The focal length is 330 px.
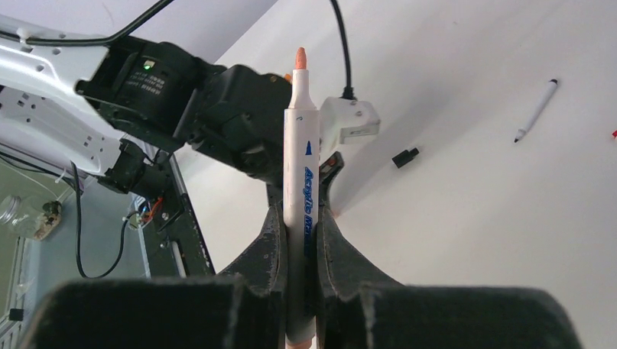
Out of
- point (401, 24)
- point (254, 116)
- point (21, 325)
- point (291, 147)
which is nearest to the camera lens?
point (291, 147)

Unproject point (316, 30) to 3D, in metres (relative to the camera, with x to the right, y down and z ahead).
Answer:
(0.017, -0.286, 0.653)

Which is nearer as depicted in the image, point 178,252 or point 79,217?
point 178,252

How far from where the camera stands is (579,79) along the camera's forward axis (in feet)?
1.20

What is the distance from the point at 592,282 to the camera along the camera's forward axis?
286mm

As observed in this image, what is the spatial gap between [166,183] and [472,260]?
0.56m

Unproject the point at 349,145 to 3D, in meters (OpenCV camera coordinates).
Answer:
(0.061, -0.043, 0.487)

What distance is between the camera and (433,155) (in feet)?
1.35

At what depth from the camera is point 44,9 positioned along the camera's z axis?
2.164 ft

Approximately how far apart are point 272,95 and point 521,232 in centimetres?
28.0

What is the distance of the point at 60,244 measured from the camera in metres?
0.80

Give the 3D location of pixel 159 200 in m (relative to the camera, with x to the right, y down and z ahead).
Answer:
(-0.296, 0.052, 0.651)

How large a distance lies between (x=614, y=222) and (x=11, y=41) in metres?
0.55

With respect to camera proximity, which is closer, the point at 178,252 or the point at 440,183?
the point at 440,183

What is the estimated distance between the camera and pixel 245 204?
21.38 inches

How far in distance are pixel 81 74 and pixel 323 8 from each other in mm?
530

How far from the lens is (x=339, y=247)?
0.10m

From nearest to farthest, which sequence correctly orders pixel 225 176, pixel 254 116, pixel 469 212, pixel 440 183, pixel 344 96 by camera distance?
pixel 254 116 < pixel 344 96 < pixel 469 212 < pixel 440 183 < pixel 225 176

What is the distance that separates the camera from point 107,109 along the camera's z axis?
0.26 m

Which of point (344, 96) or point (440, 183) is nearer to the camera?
point (344, 96)

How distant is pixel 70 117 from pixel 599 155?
655 mm

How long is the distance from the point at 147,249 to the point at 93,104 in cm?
42.2

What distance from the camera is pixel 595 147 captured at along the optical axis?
1.082ft
